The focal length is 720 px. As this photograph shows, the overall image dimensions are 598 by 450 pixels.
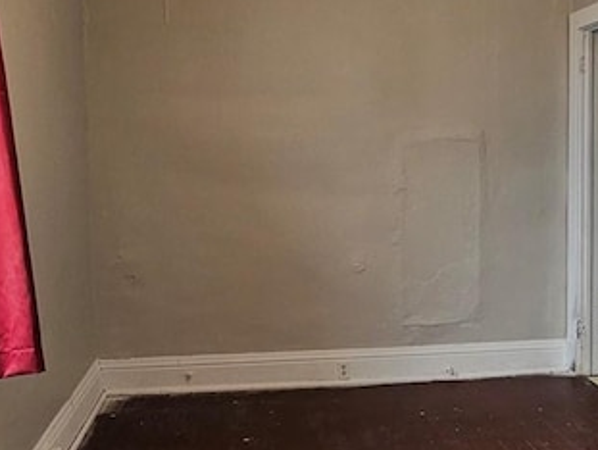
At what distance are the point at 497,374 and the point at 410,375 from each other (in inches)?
19.6

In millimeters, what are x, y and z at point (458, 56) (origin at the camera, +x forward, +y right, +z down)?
(3909, 875, -922)

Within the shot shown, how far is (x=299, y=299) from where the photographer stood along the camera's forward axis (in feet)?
12.9

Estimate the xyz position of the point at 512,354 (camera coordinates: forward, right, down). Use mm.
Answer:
(4088, 1215, 737)

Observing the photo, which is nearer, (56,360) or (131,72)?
(56,360)

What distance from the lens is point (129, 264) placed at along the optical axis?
3865mm

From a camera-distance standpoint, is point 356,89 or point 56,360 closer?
point 56,360

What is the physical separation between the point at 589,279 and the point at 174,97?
248 centimetres

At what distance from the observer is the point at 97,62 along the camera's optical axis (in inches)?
148

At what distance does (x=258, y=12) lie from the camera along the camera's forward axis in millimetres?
3795

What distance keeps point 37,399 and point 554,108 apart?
302 cm

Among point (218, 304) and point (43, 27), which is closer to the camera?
point (43, 27)

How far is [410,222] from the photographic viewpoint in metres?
3.96

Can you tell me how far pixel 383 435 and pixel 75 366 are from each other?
4.75 feet

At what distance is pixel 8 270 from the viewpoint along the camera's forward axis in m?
1.79

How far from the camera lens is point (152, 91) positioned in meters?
3.79

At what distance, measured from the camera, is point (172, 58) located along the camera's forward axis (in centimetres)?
378

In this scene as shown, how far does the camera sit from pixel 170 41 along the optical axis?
12.4 ft

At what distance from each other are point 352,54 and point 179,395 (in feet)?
6.69

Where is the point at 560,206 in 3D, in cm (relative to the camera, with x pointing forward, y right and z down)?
(405, 148, -10)

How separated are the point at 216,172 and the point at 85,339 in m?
1.07
